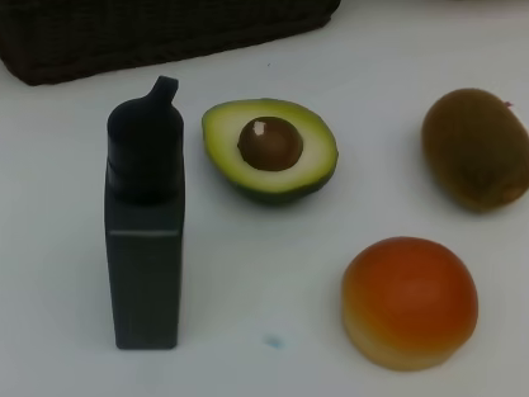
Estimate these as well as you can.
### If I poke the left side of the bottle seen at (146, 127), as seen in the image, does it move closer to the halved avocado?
yes

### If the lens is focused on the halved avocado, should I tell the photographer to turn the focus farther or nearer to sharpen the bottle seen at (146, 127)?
nearer

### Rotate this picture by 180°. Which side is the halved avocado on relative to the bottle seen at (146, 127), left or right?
left

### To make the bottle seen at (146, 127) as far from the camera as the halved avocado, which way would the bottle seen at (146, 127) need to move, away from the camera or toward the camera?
away from the camera

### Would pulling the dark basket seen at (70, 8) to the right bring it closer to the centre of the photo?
yes

